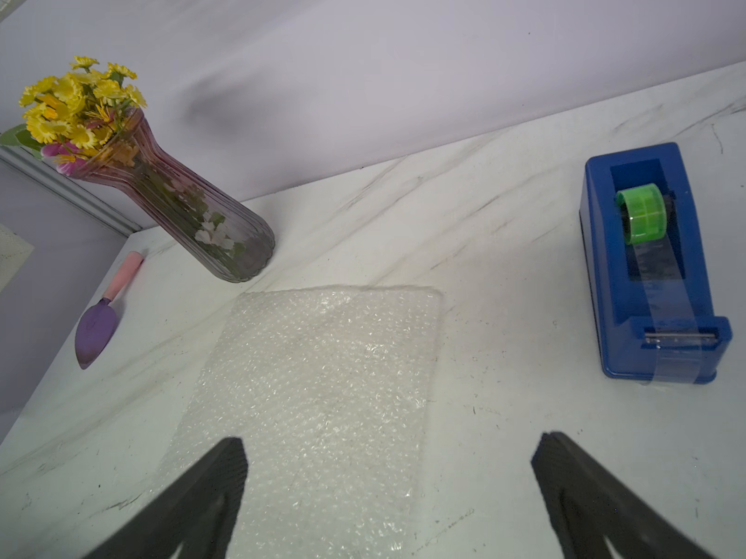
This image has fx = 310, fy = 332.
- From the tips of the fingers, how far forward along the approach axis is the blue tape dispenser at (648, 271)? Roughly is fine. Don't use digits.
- twelve centimetres
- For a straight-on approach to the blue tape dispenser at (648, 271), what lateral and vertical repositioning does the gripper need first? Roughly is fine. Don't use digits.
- right by sixteen centimetres / up by zero centimetres
